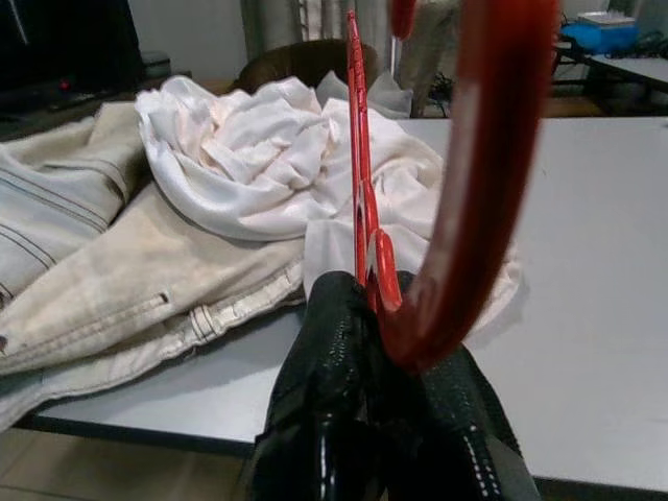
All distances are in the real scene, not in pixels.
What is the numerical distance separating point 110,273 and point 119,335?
0.136 ft

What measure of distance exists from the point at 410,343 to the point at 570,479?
18.5 cm

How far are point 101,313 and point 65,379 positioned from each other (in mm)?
46

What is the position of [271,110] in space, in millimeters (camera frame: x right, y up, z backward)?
(-56, 120, -369)

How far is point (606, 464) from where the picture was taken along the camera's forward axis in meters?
0.196

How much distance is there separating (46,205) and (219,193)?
11.5 centimetres

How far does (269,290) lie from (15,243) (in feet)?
0.531

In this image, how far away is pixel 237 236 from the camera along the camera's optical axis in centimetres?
32.4

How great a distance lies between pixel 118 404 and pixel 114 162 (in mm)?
182

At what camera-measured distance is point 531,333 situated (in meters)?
0.270

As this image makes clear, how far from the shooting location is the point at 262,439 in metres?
0.062

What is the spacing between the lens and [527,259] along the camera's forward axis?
34.4 centimetres

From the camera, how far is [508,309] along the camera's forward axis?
0.289 m

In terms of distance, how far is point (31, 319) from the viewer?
0.790 ft

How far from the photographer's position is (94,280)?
268 millimetres

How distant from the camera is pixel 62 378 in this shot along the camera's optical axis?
25.8 cm

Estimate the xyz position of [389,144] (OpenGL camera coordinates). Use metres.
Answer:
(0.047, 0.087, -0.362)

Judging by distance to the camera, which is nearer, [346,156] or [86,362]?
[86,362]

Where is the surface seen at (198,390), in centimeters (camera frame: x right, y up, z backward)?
(-8.5, -9.0, -26.1)
